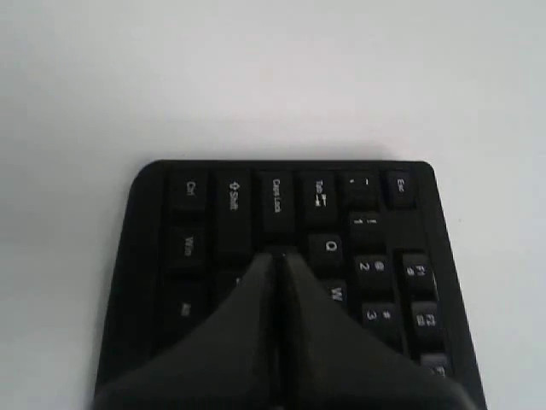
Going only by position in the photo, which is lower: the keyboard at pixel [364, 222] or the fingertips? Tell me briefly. The fingertips are lower in the photo.
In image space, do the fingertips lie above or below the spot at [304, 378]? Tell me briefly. The fingertips appear above the spot at [304, 378] in the image.
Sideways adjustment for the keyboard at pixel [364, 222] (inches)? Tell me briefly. Just about 1.5in right.
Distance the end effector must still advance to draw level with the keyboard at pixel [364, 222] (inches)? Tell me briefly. Around 2.5in to go.
